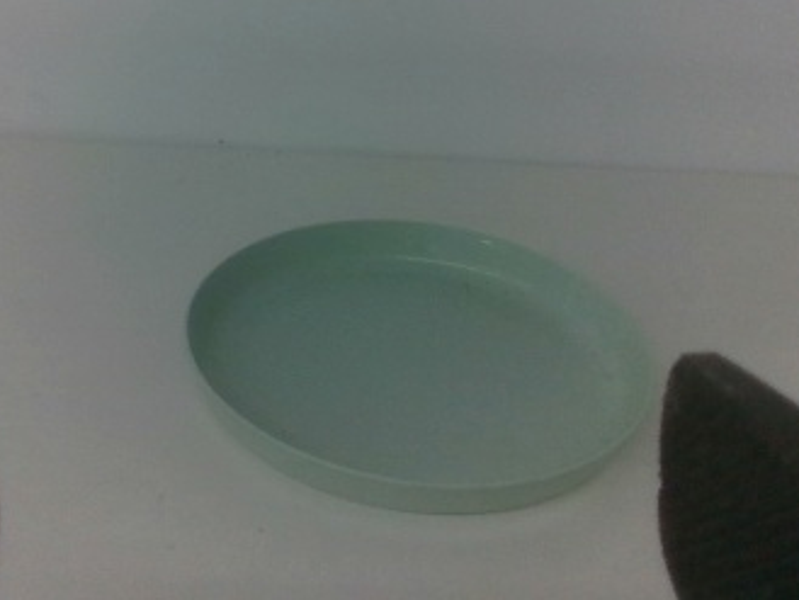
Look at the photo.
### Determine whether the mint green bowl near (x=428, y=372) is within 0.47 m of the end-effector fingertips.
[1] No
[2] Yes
[2]

